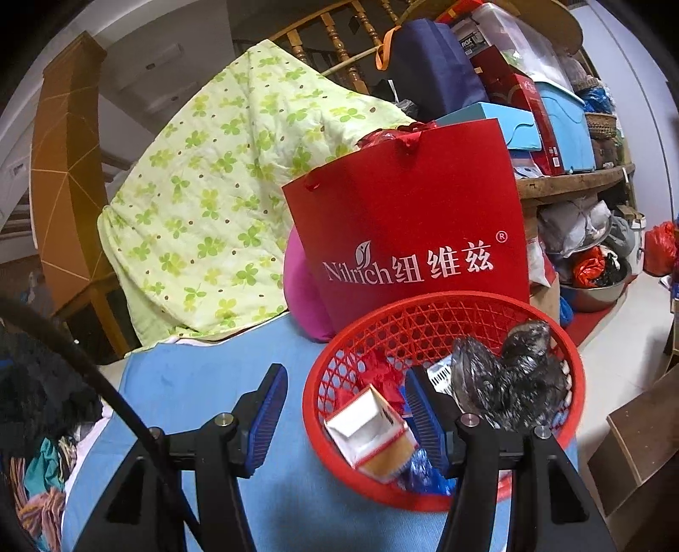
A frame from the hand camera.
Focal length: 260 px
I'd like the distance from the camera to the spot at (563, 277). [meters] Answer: That's 0.852 m.
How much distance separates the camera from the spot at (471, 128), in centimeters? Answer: The camera is 20.5 cm from the spot at (471, 128).
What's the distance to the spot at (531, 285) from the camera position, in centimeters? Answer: Maybe 65.2 cm.
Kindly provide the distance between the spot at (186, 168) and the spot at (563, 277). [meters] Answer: I'd say 1.791 m.
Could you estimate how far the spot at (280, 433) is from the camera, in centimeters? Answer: Close to 34.6 cm.
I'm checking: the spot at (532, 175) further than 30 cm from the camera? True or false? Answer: True
